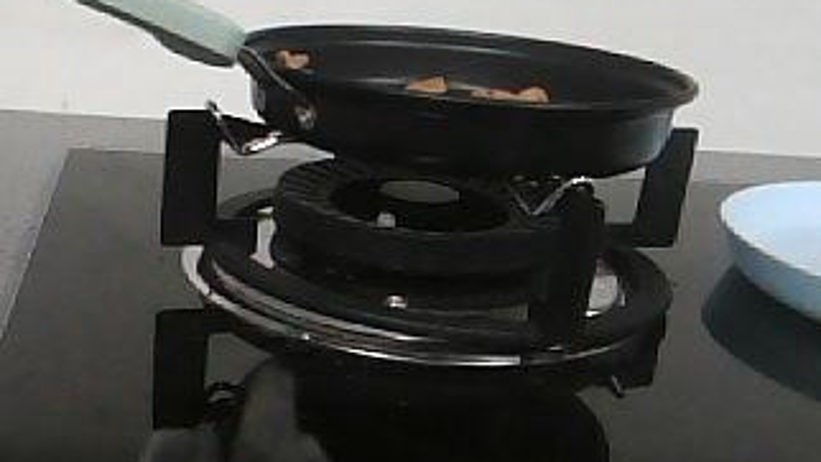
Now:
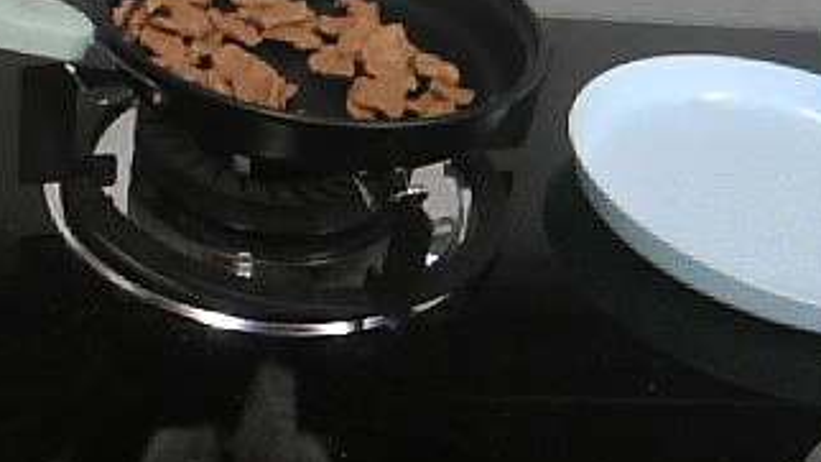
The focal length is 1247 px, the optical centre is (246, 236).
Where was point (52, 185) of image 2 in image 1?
[192, 248]
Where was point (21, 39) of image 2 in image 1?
[176, 18]
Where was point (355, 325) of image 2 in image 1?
[523, 358]
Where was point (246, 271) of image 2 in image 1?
[398, 305]
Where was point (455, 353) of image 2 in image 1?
[635, 387]
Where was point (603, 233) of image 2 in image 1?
[774, 313]
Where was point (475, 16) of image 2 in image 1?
[613, 91]
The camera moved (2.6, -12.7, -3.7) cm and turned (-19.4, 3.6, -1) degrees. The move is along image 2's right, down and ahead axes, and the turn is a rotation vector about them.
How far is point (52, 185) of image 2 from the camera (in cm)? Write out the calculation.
In image 1: (192, 248)
Lens distortion: small
With the camera's turn undone = (192, 248) rotated by (19.4, -3.6, 1) degrees = (111, -193)
Parallax in y = -193 − 185 = -378 px
Pixels from centre = -193 − 236 = -429 px
Depth = (focal length × move down − pixels from centre × move ahead) / parallax = (1247 × (-12.7) − (-429) × (-3.7)) / (-378) = (-15836.9 − 1587.3) / (-378) = -17424.2 / (-378) = 46.1 cm
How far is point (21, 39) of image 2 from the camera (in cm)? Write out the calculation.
In image 1: (176, 18)
Lens distortion: small
With the camera's turn undone = (176, 18) rotated by (19.4, -3.6, 1) degrees = (90, -469)
Parallax in y = -469 − 39 = -508 px
Pixels from centre = -469 − 236 = -705 px
Depth = (focal length × move down − pixels from centre × move ahead) / parallax = (1247 × (-12.7) − (-705) × (-3.7)) / (-508) = (-15836.9 − 2608.5) / (-508) = -18445.4 / (-508) = 36.3 cm
